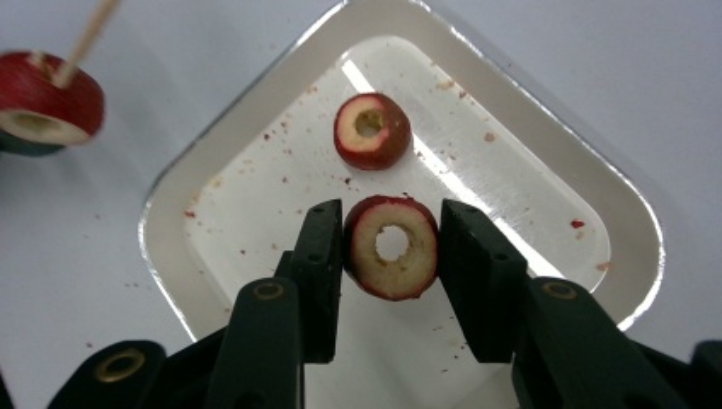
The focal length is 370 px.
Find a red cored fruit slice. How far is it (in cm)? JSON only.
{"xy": [375, 275], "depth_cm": 8.6}
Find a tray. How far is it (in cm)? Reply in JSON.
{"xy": [511, 196], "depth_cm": 13.7}
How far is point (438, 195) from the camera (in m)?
0.14
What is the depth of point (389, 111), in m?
0.13
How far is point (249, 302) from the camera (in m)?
0.06
